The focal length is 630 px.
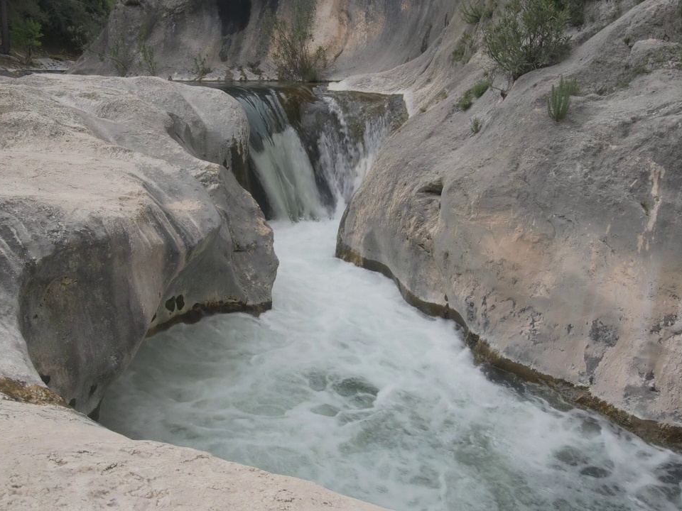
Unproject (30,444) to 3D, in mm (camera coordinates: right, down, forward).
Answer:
(-931, 567, 1854)

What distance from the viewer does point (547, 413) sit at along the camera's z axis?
15.5 ft

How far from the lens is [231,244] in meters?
5.90

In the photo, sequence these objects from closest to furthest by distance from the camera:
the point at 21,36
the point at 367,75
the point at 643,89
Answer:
1. the point at 643,89
2. the point at 367,75
3. the point at 21,36

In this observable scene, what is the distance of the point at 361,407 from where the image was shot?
4.75 meters

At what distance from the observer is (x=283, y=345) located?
5.68m

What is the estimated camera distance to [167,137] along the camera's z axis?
639cm

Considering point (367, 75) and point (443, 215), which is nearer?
point (443, 215)

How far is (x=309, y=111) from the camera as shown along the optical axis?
11487 millimetres

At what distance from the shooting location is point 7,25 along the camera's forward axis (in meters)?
24.0

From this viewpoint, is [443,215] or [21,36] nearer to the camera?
[443,215]

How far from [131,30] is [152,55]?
225 cm

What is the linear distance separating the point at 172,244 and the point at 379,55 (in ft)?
46.7

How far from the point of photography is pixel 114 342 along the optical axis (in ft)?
12.5

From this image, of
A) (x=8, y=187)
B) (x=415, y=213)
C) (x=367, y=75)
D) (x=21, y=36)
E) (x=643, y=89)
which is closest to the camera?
(x=8, y=187)

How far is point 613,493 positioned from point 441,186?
139 inches

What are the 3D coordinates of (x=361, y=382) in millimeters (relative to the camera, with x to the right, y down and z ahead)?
(163, 1038, 5125)

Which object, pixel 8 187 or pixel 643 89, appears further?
pixel 643 89

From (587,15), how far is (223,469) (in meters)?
7.42

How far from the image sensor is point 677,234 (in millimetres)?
4580

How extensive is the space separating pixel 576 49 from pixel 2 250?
5882 millimetres

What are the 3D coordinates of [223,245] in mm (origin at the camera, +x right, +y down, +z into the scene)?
(-1068, -94, 5669)

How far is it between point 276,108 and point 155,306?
25.4ft
